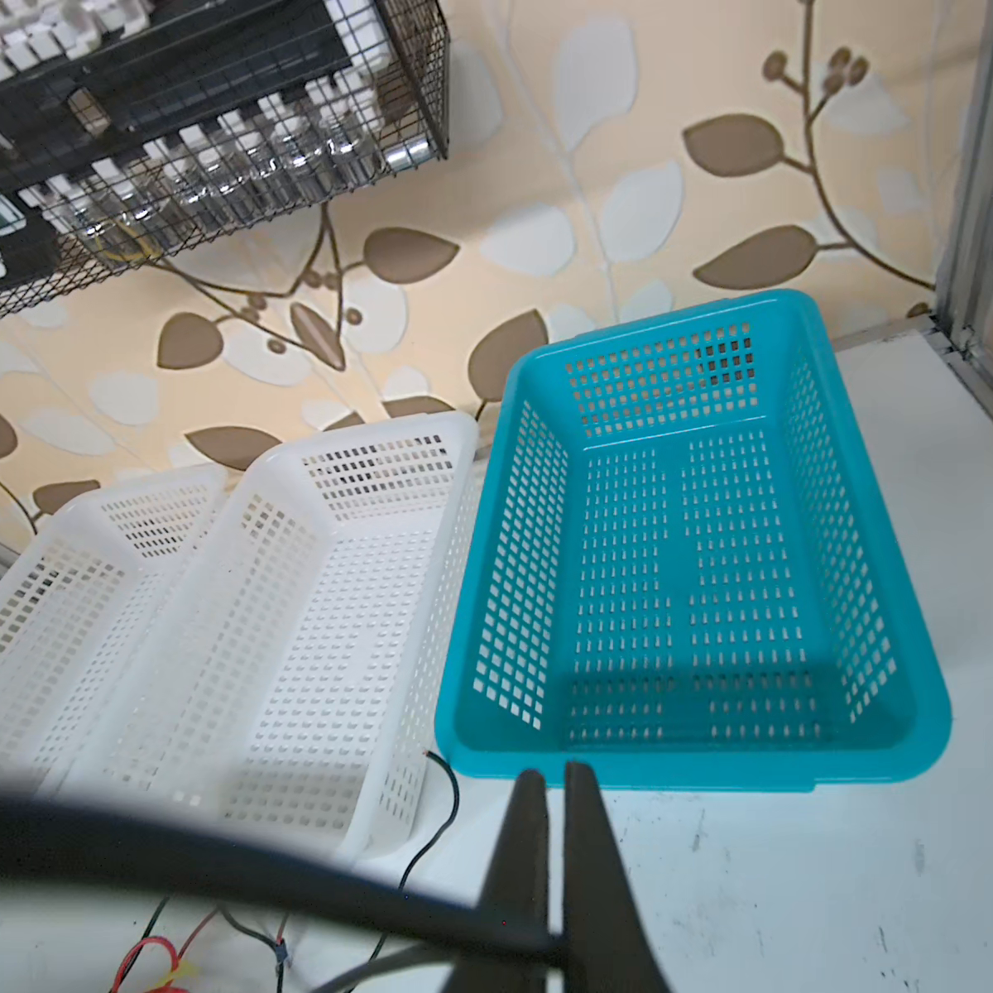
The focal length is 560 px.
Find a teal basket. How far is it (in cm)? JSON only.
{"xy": [691, 639], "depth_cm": 41.0}
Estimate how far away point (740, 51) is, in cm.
40.2
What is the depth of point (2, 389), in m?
0.58
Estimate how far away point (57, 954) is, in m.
0.43
